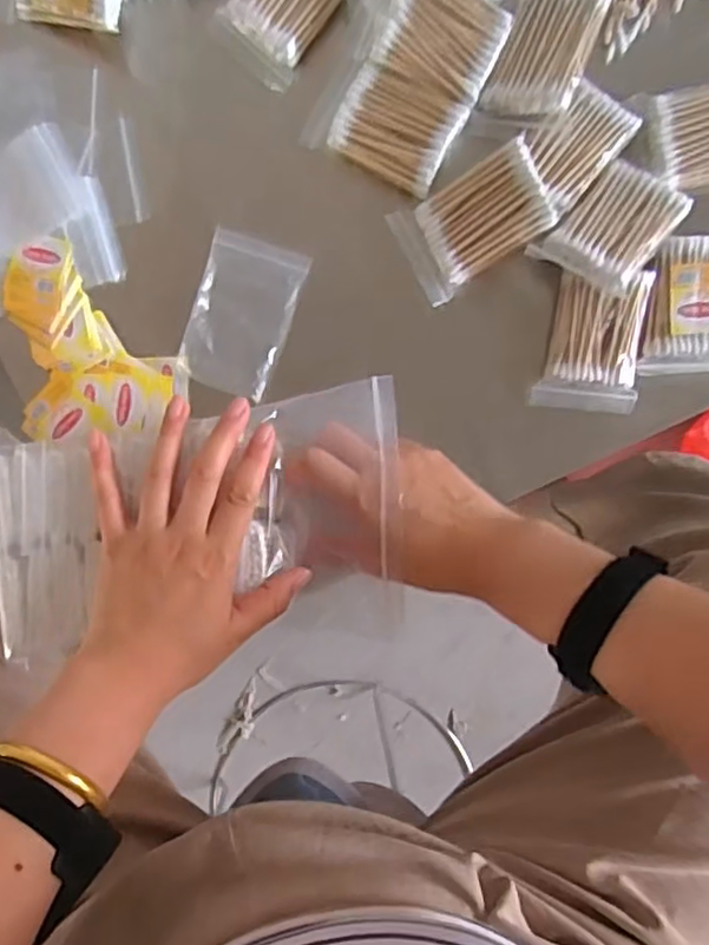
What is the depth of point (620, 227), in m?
0.450
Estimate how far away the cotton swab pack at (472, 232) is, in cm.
46.3
